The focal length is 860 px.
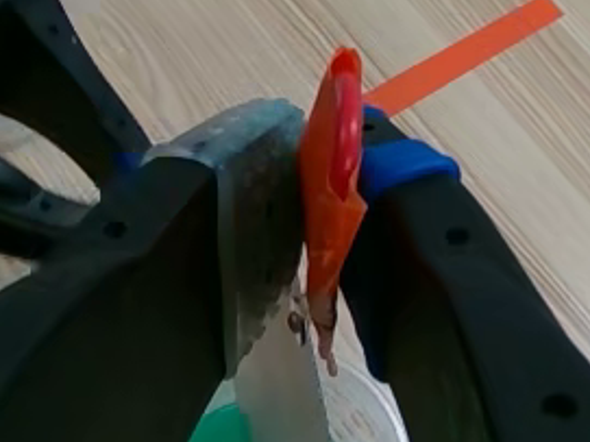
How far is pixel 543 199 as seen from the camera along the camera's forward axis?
468mm

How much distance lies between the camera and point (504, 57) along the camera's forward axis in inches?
19.83

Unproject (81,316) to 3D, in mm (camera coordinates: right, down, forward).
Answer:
(-19, 8, 80)

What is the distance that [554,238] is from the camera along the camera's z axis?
1.507ft

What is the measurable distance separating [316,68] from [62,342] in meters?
0.41

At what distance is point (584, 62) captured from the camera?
1.684 ft

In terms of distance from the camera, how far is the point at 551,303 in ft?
1.45

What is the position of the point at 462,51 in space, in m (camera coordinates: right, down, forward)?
(0.101, -0.102, 0.500)

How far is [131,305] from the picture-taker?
0.09 meters

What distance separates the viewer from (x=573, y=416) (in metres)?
0.07

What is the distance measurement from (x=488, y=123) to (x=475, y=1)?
0.293 feet

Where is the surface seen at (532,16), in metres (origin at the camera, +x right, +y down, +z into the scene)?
(0.151, -0.130, 0.521)

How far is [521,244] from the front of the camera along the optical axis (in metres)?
0.45

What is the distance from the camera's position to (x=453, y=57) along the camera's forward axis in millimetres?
497
